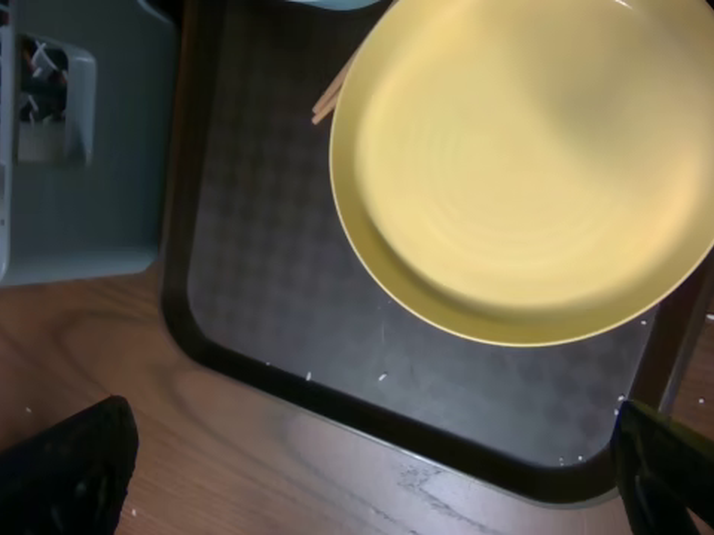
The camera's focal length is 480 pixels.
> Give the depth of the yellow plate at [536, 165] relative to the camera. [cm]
23.7 centimeters
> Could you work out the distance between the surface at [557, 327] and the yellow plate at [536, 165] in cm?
8.0 centimeters
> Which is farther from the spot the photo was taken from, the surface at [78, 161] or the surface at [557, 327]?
the surface at [78, 161]
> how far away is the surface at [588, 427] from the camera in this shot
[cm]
24.5 centimeters
